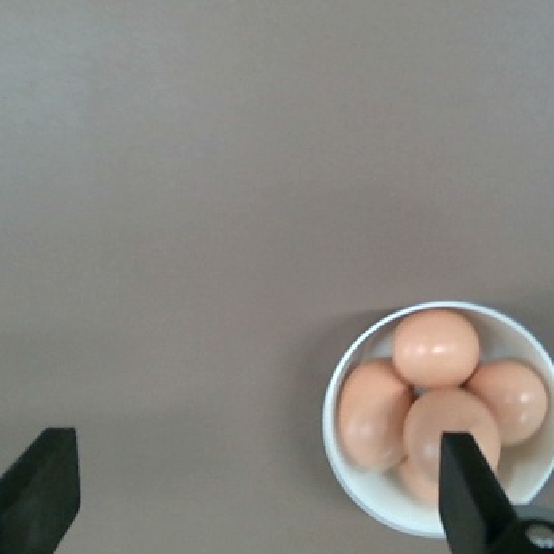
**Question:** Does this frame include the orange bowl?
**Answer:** No

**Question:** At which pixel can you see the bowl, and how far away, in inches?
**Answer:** (343,465), 12 inches

